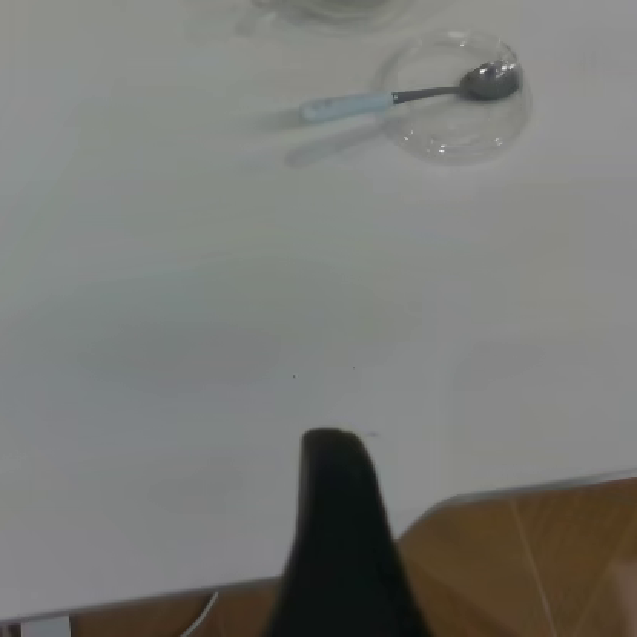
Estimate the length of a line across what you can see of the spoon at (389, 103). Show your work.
Actual span ≈ 12.8 cm
Edges: (308, 121), (519, 75)
Span in pixels = √((519 - 308)² + (121 - 75)²) = 216 px
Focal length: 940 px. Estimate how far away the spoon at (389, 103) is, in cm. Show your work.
Distance = focal length × actual span / span in pixels = 940 × 12.8 / 216 = 55.7 cm
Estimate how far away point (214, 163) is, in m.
0.548
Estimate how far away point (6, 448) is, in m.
0.479
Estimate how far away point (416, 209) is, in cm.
53.0
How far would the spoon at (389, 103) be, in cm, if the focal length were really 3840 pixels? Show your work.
Distance = focal length × actual span / span in pixels = 3840 × 12.8 / 216 = 227.6 cm
